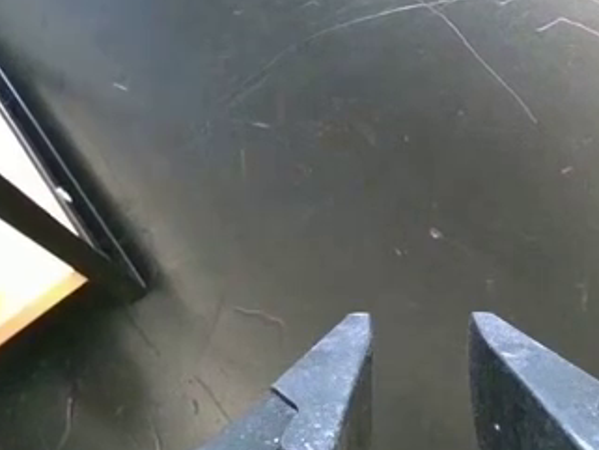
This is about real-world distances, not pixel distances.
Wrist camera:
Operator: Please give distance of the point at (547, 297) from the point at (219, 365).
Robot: 142 millimeters.
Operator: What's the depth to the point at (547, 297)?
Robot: 244 millimeters.
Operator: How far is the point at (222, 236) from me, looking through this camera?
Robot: 286 millimeters.
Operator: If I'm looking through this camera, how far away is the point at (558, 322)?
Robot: 239 millimeters.
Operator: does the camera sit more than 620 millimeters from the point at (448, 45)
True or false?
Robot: False.
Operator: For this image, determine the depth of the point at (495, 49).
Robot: 292 millimeters.
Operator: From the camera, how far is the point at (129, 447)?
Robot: 259 millimeters.
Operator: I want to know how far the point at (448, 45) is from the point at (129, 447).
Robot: 236 millimeters.
